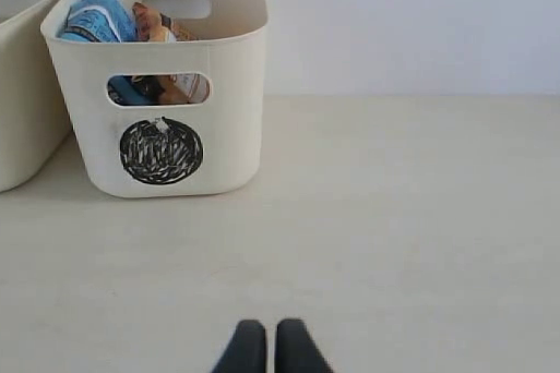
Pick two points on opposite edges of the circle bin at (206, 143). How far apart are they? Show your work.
Actual span ≈ 15.8 cm
Opposite edges: (61, 85), (263, 85)
Span in pixels = 263 - 61 = 202 px
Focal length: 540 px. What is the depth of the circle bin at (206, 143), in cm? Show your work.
Distance = focal length × actual span / span in pixels = 540 × 15.8 / 202 = 42.2 cm
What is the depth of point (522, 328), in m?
0.36
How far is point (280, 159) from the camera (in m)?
0.54
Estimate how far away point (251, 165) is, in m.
0.49
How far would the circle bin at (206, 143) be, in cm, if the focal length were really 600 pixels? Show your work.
Distance = focal length × actual span / span in pixels = 600 × 15.8 / 202 = 46.9 cm
